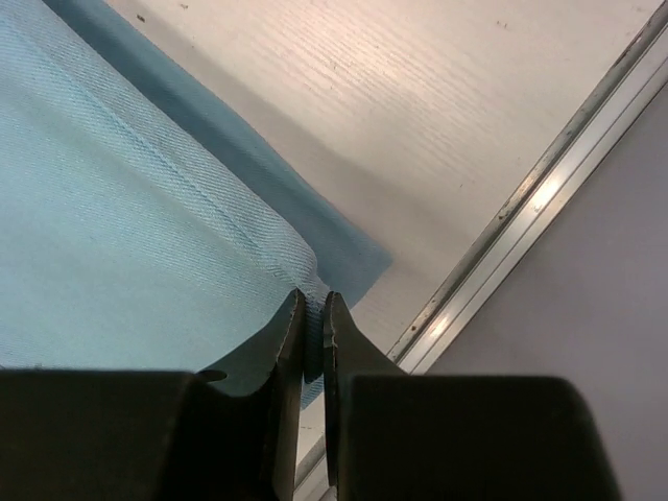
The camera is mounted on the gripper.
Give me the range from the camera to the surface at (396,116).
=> 18.6 cm.
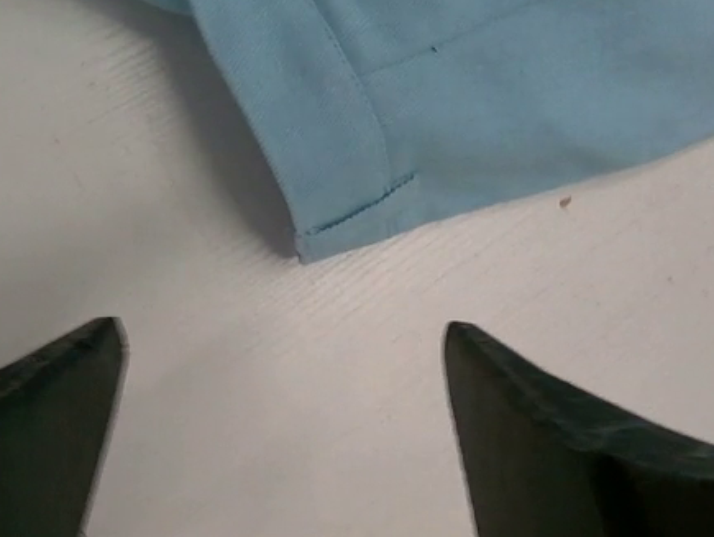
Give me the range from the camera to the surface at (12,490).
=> 9.5 cm.
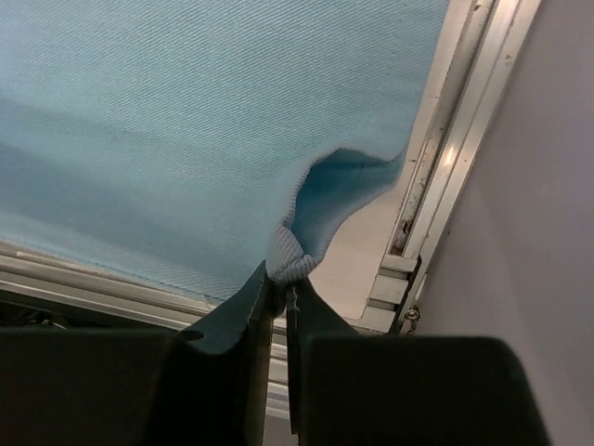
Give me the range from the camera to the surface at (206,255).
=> 19.1 cm.
